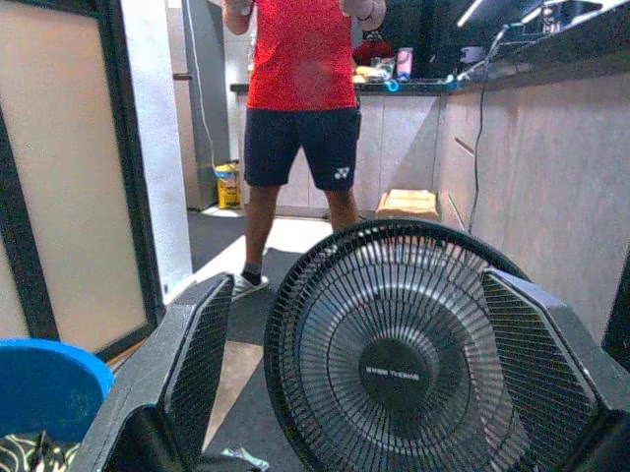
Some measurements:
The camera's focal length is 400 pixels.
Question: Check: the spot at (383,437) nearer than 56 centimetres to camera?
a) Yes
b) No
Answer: a)

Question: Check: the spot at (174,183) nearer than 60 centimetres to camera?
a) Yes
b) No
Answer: b)

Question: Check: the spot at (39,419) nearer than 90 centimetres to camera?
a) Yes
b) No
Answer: a)

